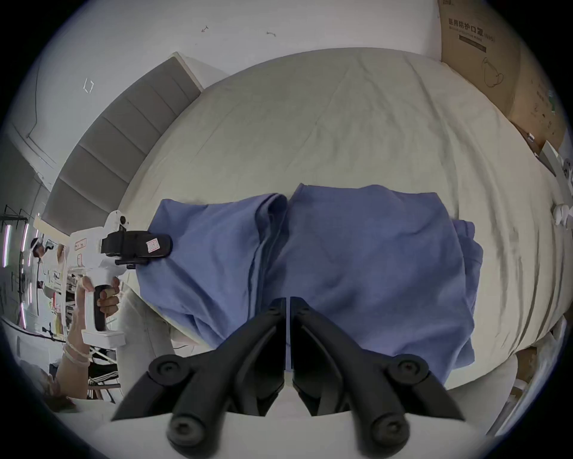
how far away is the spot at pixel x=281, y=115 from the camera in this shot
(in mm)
288 millimeters
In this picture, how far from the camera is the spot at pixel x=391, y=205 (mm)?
160 millimeters
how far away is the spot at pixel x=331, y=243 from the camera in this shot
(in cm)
16.8 centimeters
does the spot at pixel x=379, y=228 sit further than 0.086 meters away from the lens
Yes
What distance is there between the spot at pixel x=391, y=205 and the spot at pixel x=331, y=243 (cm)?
7.9 centimeters
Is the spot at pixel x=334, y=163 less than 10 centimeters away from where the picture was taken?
No
